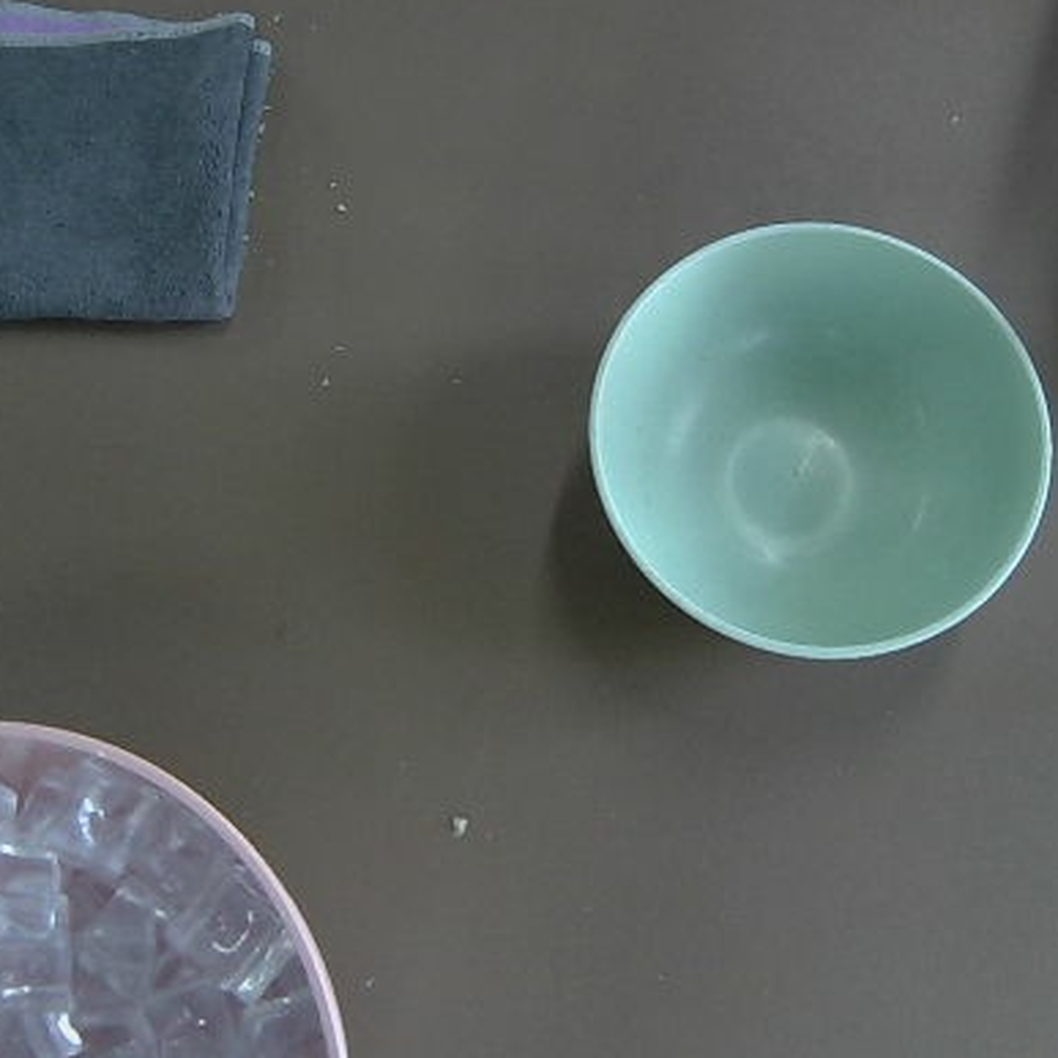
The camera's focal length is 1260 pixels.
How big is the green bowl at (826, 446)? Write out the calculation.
Physical size ≈ 13.3 cm
Opposite edges: (658, 279), (981, 602)
Apparent size = √((981 − 658)² + (602 − 279)²) = 457 px
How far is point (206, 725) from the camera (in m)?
0.41
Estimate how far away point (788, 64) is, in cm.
47.6
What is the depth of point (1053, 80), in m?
0.47
